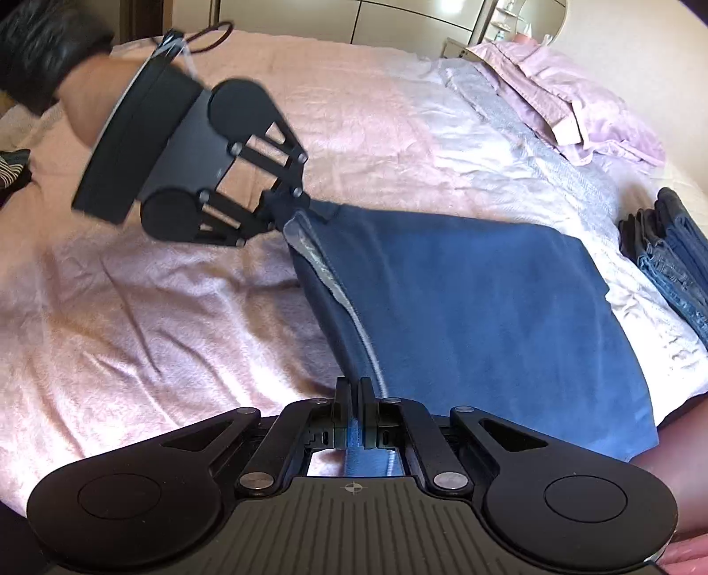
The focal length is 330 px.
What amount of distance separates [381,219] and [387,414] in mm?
213

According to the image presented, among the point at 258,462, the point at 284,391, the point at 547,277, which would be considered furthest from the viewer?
the point at 547,277

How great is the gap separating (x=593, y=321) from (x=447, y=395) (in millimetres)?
198

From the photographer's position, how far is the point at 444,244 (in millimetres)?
280

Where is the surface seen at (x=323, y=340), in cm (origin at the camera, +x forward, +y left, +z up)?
(23.8, 1.9, -2.5)

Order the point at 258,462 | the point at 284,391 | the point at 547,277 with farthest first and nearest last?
1. the point at 547,277
2. the point at 284,391
3. the point at 258,462

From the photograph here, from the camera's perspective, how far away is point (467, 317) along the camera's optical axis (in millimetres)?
253

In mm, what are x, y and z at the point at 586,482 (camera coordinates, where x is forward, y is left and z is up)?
(47, -48, -36)

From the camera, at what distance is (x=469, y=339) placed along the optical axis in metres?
0.242

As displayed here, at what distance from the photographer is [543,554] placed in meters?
0.034

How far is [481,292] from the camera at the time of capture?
0.877ft

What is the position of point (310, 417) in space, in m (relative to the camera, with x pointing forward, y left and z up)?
(0.092, 0.011, -0.032)

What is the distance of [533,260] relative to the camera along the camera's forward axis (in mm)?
300

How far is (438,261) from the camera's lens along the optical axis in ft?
0.893

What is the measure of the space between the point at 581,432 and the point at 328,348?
0.713 feet

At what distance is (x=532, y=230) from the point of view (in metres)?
0.321

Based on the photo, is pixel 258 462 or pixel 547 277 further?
pixel 547 277

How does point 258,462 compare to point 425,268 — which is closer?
point 258,462

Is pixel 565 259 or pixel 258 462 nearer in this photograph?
pixel 258 462

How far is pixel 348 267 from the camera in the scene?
25.2 cm

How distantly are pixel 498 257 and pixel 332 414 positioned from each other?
0.829 ft

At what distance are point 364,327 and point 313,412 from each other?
137 millimetres

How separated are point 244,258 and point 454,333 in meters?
0.177
